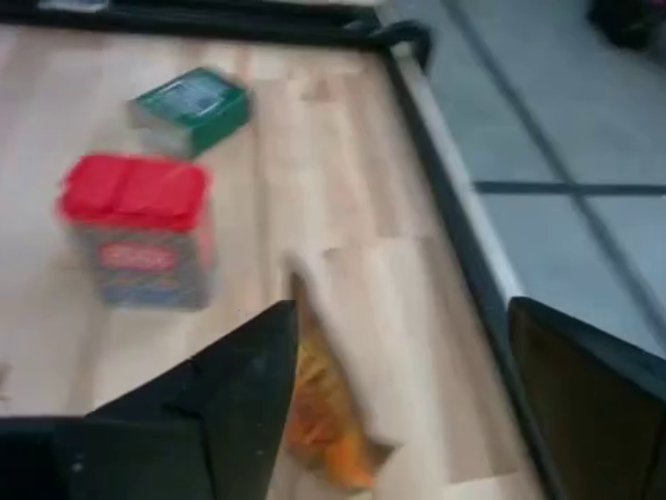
1. Sweeping sideways from the photo's centre, which direction gets you to the edge without ever passing the red-lidded container at (133, 210), left or right?
Right
2. Pushing it toward the image centre, which direction does the red-lidded container at (133, 210) go: left or right?
Right
